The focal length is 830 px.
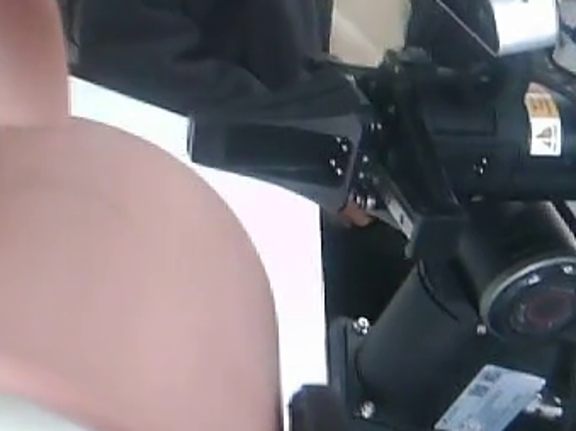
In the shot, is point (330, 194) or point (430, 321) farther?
point (430, 321)

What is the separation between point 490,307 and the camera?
433mm

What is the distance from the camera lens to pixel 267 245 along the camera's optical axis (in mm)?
622

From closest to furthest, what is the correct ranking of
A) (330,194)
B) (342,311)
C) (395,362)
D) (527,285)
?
1. (330,194)
2. (527,285)
3. (395,362)
4. (342,311)

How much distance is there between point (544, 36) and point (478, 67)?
0.184 feet

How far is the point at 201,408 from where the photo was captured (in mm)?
84

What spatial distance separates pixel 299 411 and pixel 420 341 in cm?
38.6

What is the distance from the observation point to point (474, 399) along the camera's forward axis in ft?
1.63

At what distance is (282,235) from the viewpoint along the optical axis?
2.095 ft

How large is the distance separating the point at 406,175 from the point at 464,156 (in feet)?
0.14

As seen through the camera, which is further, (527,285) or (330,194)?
(527,285)

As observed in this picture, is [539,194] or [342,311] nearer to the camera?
[539,194]

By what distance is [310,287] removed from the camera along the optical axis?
0.60 meters

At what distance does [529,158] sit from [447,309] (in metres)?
0.11

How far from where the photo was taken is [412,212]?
13.27 inches

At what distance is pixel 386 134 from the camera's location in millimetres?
370

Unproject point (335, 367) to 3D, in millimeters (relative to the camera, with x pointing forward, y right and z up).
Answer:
(532, 30, -97)

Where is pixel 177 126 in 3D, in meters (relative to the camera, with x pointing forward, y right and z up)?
(0.711, -0.094, 0.076)

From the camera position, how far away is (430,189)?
34.0 centimetres

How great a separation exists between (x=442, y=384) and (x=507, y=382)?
37 millimetres

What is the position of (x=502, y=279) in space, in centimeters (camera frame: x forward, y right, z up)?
(43.1, 10.9, -3.2)

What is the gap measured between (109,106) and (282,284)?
0.23 meters

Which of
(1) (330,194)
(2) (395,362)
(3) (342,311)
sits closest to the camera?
(1) (330,194)
